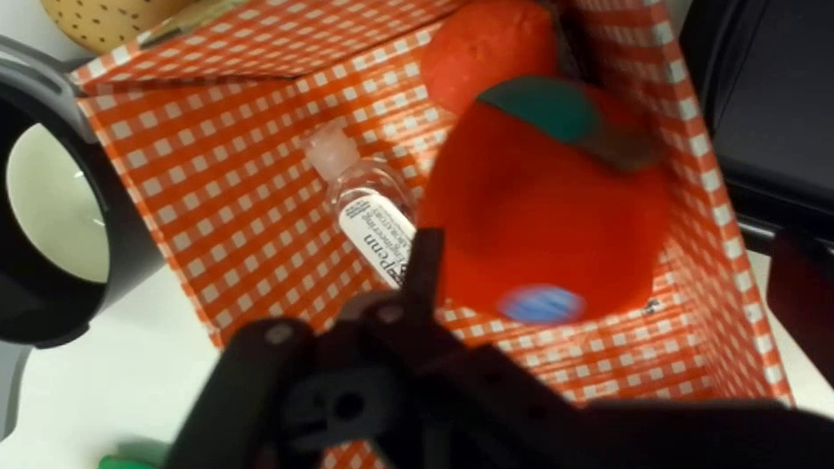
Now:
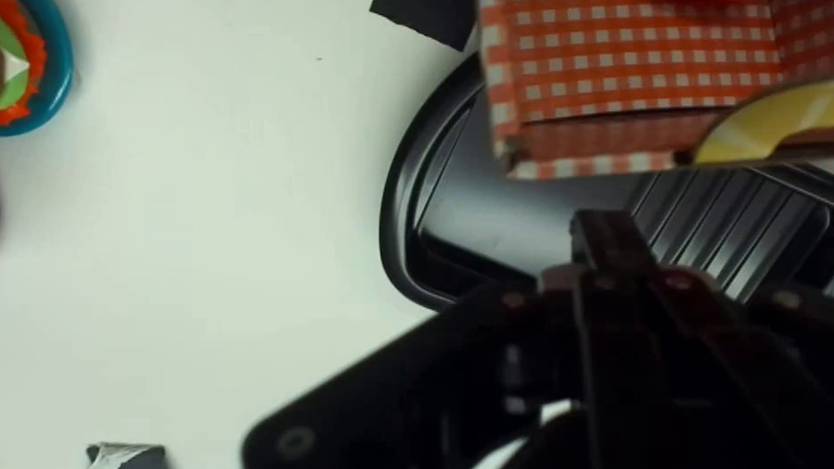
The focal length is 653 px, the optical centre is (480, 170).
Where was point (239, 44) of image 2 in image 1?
out of view
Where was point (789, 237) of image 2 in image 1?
out of view
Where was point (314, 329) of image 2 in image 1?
hidden
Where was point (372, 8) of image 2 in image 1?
out of view
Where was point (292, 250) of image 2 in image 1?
hidden
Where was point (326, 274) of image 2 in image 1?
hidden
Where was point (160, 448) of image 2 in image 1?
hidden
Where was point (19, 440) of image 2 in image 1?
hidden
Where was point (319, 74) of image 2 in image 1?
out of view
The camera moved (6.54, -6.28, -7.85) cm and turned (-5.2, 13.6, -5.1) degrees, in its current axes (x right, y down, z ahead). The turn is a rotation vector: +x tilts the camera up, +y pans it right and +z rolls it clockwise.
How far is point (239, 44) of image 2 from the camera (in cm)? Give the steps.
In image 1: out of view, so can't triangulate
Depth ≈ 33.3 cm
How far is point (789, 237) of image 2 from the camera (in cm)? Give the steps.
In image 1: out of view, so can't triangulate
Depth ≈ 36.4 cm
